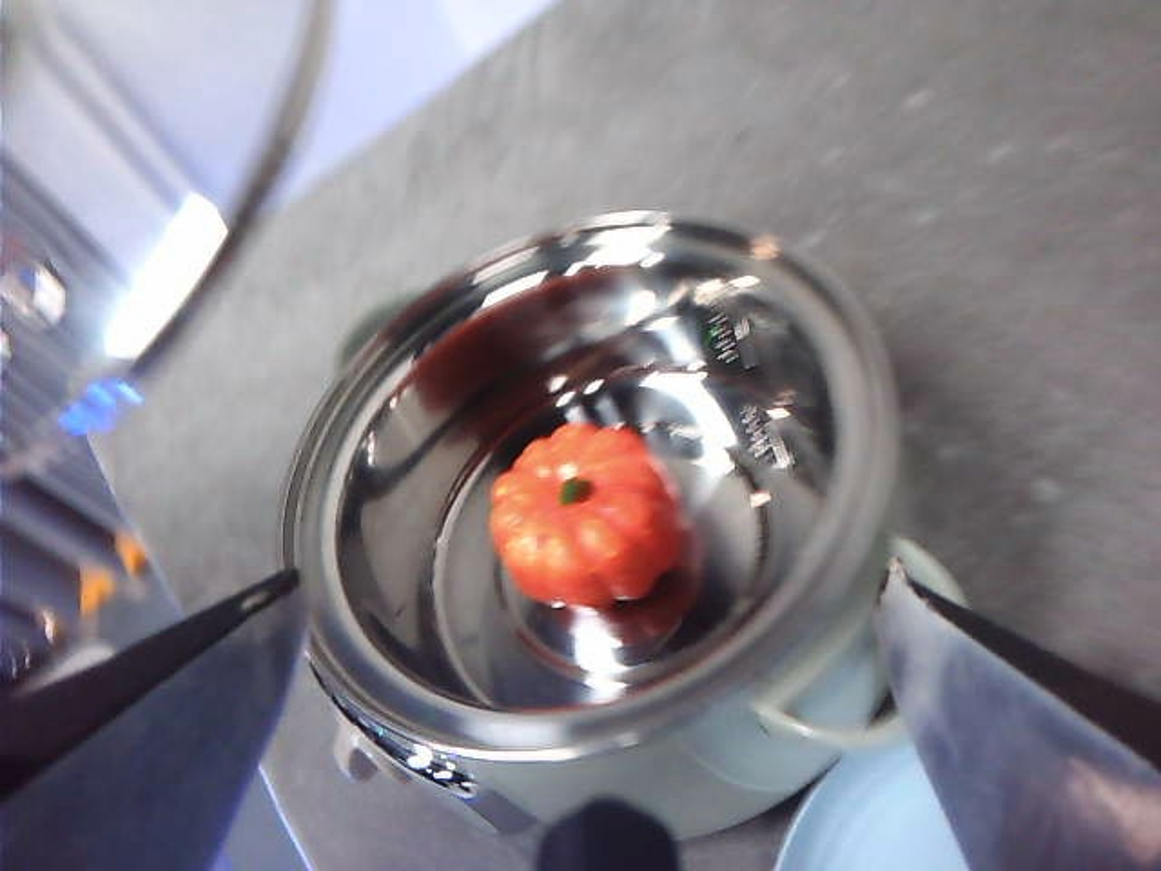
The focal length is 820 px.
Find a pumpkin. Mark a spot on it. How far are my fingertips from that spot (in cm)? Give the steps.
Where the fingertips would meet: at (594, 590), depth: about 13.4 cm
Pumpkin: at (585, 514), depth: about 32.1 cm
Forward = object depth - fingertip depth = 32.1 - 13.4 = 18.7 cm
Right of the fingertips: about -0.4 cm
Down from the fingertips: about 0.6 cm
Distance = sqrt(forward^2 + right^2 + down^2) = sqrt(18.7^2 + (-0.4)^2 + 0.6^2) = 18.7 cm
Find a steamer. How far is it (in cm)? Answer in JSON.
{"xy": [853, 401], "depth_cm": 27.6}
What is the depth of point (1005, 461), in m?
0.389
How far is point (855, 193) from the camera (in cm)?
52.3
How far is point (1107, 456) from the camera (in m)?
0.375
